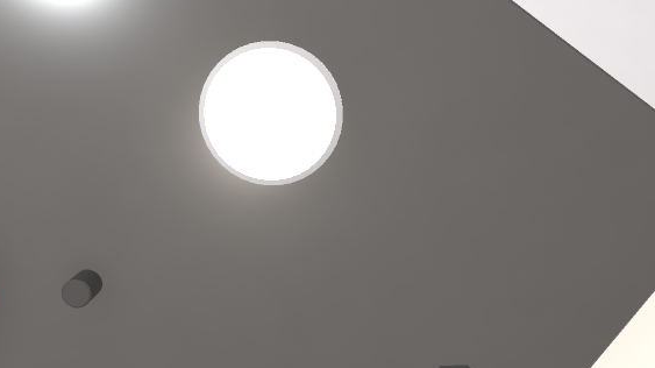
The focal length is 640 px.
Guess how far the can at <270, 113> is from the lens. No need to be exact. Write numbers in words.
Fifteen inches.
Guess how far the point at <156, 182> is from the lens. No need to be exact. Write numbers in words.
Sixteen inches.
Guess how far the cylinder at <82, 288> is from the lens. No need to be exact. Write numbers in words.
Sixteen inches.
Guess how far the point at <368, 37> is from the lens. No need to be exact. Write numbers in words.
Sixteen inches.
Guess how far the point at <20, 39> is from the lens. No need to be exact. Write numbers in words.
Sixteen inches.
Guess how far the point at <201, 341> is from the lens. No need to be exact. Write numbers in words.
Seventeen inches.
